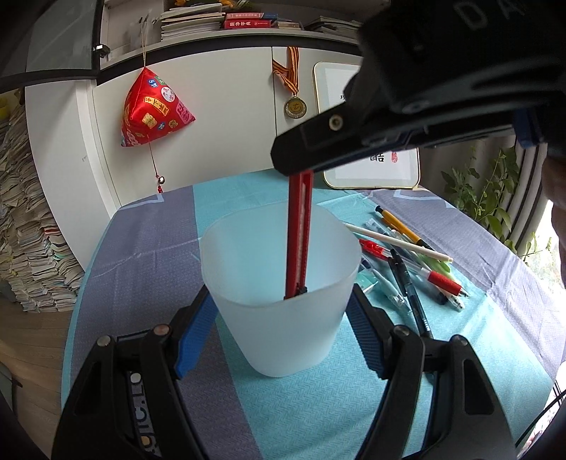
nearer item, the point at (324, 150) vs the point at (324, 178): point at (324, 150)
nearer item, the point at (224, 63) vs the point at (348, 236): point at (348, 236)
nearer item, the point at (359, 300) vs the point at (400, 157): point at (359, 300)
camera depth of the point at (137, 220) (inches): 12
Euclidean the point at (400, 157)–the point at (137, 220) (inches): 18
